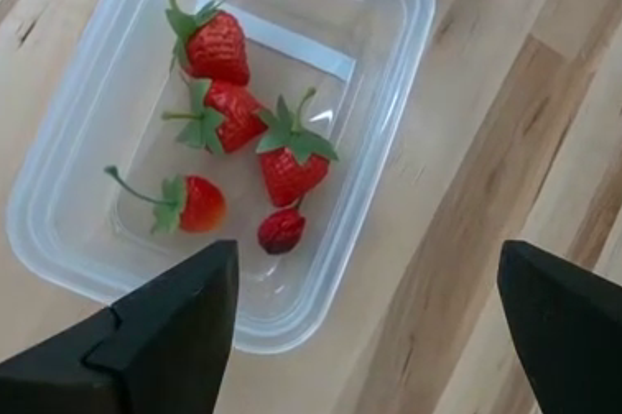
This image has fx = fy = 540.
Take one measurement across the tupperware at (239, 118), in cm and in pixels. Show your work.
Real size: about 12.5 cm
Opposite edges: (78, 49), (377, 178)
Apparent size = sqrt((377 - 78)^2 + (178 - 49)^2) = 326 px
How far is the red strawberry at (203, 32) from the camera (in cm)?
22.9
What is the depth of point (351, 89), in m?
0.268
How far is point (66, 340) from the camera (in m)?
0.064
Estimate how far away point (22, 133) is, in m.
0.241
